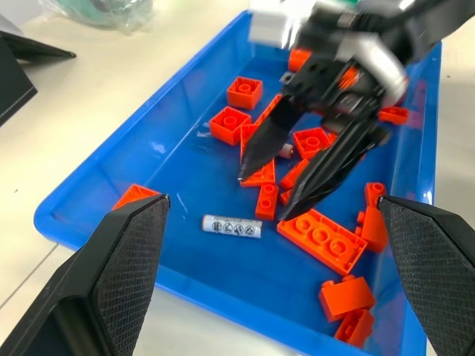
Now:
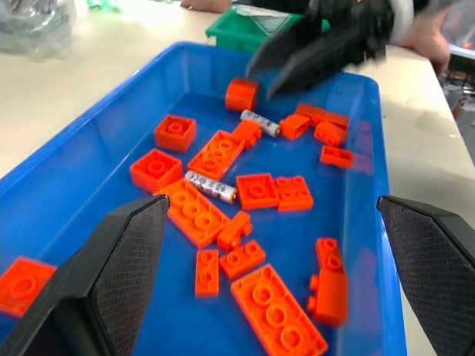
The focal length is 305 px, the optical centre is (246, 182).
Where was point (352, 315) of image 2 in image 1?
hidden
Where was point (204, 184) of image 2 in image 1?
hidden
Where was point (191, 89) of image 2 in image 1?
[258, 53]
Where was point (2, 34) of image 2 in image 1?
[102, 13]
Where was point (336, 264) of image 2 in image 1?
hidden
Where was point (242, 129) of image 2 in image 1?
hidden
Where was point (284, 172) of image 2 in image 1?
hidden
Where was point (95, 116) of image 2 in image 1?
[182, 78]
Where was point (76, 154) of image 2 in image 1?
[169, 108]
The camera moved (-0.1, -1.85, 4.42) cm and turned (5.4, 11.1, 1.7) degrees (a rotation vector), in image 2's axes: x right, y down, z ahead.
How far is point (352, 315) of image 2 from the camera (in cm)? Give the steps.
In image 1: hidden, so can't triangulate
Depth ≈ 17.2 cm
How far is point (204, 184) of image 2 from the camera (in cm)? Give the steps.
In image 1: hidden, so can't triangulate
Depth ≈ 24.6 cm
